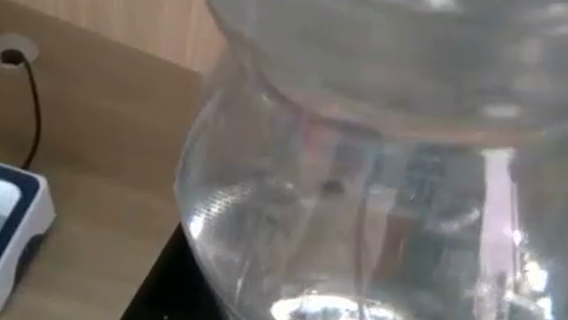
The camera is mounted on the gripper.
**the depth at pixel (81,162)?
A: 243 mm
B: 498 mm
C: 118 mm**
B

**How distant is pixel (107,233) from pixel (33,205)?
A: 159 mm
B: 763 mm
C: 72 mm
D: 348 mm**
C

**Pixel (107,233) and pixel (84,54): how much farther off is the second one?
A: 78 mm
B: 186 mm
C: 120 mm**
C

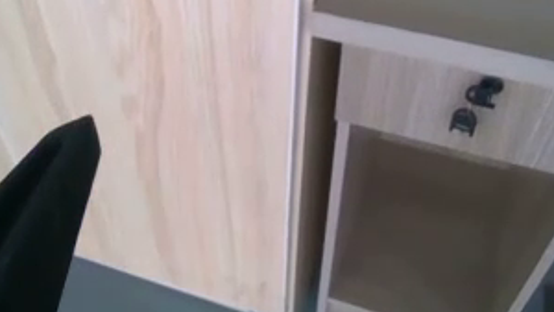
**the depth at pixel (484,17)?
A: 1209 mm
B: 260 mm
C: 560 mm
D: 121 mm**
C

**How distant is pixel (87,248) from pixel (392,159)?
A: 576 mm
B: 2579 mm
C: 272 mm
D: 1219 mm**
A

**Pixel (329,109) and pixel (392,159): how much farther off is the second one?
A: 213 mm
B: 109 mm
C: 419 mm**
C

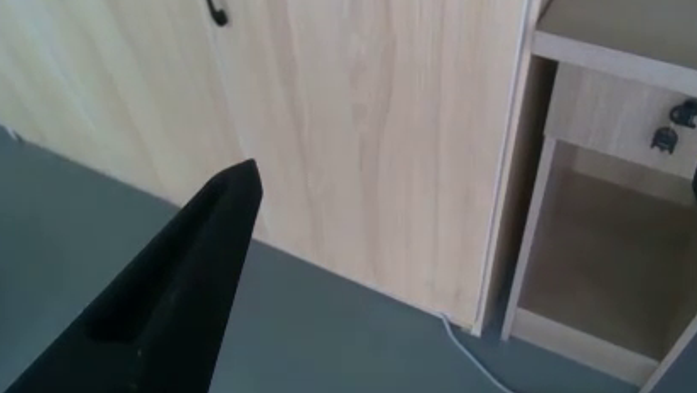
**the depth at pixel (633,341)?
A: 911 mm
B: 1301 mm**
A

**How distant is pixel (449,364) from pixel (368,172)?
A: 220 mm
B: 113 mm
C: 429 mm**
C

